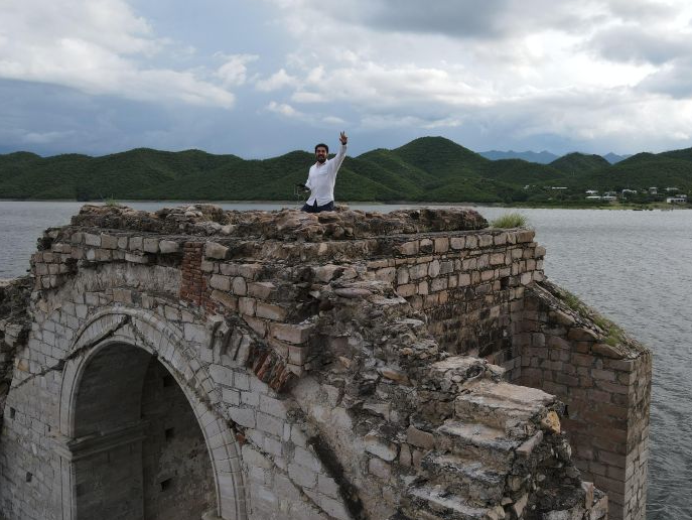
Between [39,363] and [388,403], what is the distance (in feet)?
21.7

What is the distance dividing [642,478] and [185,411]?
7301mm

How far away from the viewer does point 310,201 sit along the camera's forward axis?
830cm

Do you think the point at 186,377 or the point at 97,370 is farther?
the point at 97,370

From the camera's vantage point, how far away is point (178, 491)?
10201 millimetres

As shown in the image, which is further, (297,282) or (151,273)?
(151,273)

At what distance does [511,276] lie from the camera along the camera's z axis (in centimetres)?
815

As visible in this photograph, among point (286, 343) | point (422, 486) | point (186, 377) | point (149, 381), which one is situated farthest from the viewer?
point (149, 381)

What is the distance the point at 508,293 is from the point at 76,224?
6.50 meters

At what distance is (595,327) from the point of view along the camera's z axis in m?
7.97

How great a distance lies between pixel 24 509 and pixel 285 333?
23.8 ft

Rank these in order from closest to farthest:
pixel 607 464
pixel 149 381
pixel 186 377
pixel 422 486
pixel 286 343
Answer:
pixel 422 486 → pixel 286 343 → pixel 186 377 → pixel 607 464 → pixel 149 381

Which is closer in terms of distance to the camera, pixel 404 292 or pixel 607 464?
pixel 404 292

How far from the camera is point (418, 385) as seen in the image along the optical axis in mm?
4602

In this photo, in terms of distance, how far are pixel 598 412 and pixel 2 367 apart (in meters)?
9.47

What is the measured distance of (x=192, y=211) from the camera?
25.7ft

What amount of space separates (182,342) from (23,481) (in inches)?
213

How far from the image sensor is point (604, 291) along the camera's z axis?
1096 inches

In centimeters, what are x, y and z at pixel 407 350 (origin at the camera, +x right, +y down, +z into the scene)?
(50, 74, 471)

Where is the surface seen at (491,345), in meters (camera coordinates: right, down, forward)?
(1.96, 1.15, 7.75)

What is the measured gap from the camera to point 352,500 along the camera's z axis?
4949 millimetres

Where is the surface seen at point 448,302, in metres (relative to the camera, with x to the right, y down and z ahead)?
(1.25, 0.52, 7.01)

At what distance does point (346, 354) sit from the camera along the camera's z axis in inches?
204
